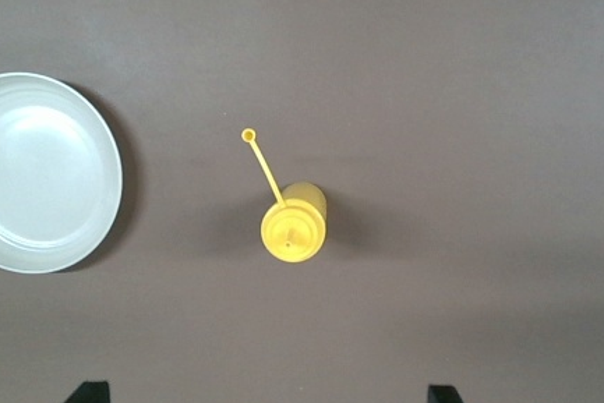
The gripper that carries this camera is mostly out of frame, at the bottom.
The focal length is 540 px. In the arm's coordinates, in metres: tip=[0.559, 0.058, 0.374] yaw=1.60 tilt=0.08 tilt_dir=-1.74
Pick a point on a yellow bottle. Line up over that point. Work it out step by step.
Yellow bottle: at (295, 222)
Spot straight below the gripper: (316, 250)
Gap right in the picture ~ -0.014 m
Gap up in the picture ~ 0.021 m
Picture right, in the arm's axes = (cos(yaw), sin(yaw)) = (cos(1.60), sin(1.60)) = (-0.029, 1.000)
Picture up, in the arm's axes = (-sin(yaw), cos(yaw)) = (-1.000, -0.029)
Move = gap right * picture right + gap up * picture up = -0.014 * (-0.029, 1.000) + 0.021 * (-1.000, -0.029) = (-0.021, -0.015) m
Target = tip + move = (0.559, 0.058) + (-0.021, -0.015) = (0.538, 0.043) m
Length of the move = sqrt((-0.021)**2 + (-0.015)**2) = 0.026 m
Lined up to begin with (within 0.02 m)? 0.026 >= 0.02, so no
